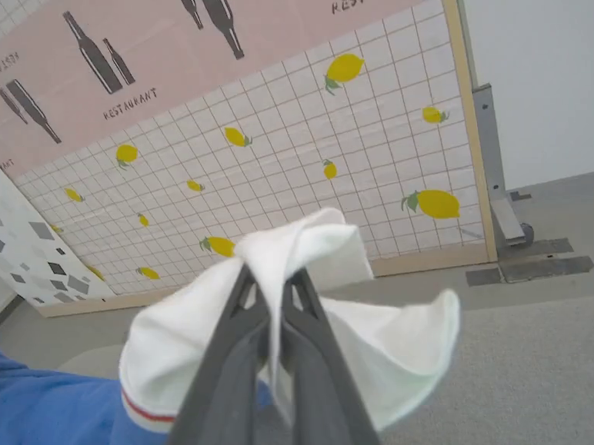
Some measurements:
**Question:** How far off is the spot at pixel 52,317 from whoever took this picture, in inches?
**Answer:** It's about 63.8 in away.

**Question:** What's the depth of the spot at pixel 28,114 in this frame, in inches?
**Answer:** I'd say 37.1 in.

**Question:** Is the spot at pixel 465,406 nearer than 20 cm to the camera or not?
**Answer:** no

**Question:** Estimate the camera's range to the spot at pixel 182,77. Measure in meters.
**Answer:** It's 0.813 m away.

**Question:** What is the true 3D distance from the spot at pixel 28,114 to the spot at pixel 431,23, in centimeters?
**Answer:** roughly 98.3 cm

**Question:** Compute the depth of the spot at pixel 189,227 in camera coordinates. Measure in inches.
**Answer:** Roughly 42.7 in from the viewpoint.

